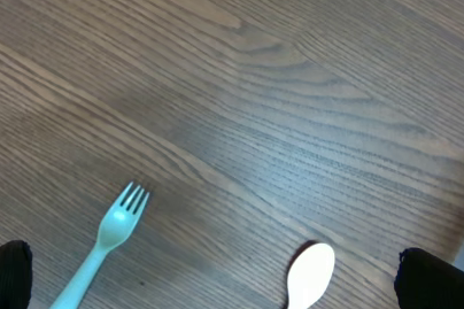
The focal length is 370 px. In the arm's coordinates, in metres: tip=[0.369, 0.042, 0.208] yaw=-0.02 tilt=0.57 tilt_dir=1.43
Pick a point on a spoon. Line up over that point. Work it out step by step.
Spoon: pixel (311, 269)
Where the gripper would land: (195, 198)
Error right in the picture ~ 0.095 m
Error up in the picture ~ -0.057 m
Picture right, in the arm's axes = (cos(yaw), sin(yaw)) = (cos(-0.02), sin(-0.02)) = (1.000, -0.020)
Picture up, in the arm's axes = (-sin(yaw), cos(yaw)) = (0.020, 1.000)
Move = error right * picture right + error up * picture up = 0.095 * (1.000, -0.020) + (-0.057) * (0.020, 1.000) = (0.094, -0.059) m
New position = tip + move = (0.369, 0.042) + (0.094, -0.059) = (0.463, -0.017) m
Length of the move = sqrt(0.094**2 + (-0.059)**2) = 0.111 m
Lined up before moving (within 0.02 m)? 0.111 >= 0.02, so no
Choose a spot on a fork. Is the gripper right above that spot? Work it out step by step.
Fork: pixel (122, 217)
Where the gripper would land: (195, 198)
Error right in the picture ~ -0.059 m
Error up in the picture ~ -0.015 m
Picture right, in the arm's axes = (cos(yaw), sin(yaw)) = (cos(-0.02), sin(-0.02)) = (1.000, -0.020)
Picture up, in the arm's axes = (-sin(yaw), cos(yaw)) = (0.020, 1.000)
Move = error right * picture right + error up * picture up = -0.059 * (1.000, -0.020) + (-0.015) * (0.020, 1.000) = (-0.059, -0.014) m
New position = tip + move = (0.369, 0.042) + (-0.059, -0.014) = (0.310, 0.028) m
Length of the move = sqrt((-0.059)**2 + (-0.014)**2) = 0.061 m
Lined up (within 0.02 m)? 0.061 >= 0.02, so no
